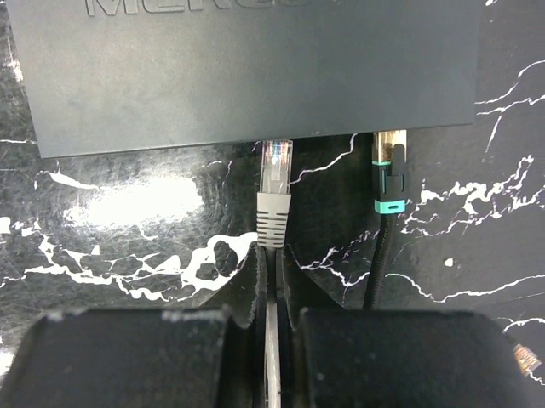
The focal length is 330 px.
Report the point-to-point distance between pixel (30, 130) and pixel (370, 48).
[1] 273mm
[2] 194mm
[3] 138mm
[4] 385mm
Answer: [3] 138mm
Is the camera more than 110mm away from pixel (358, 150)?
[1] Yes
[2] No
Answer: [1] Yes
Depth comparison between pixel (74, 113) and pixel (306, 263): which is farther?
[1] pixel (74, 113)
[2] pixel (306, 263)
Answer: [2] pixel (306, 263)
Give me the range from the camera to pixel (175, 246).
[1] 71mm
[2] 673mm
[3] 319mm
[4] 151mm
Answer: [4] 151mm
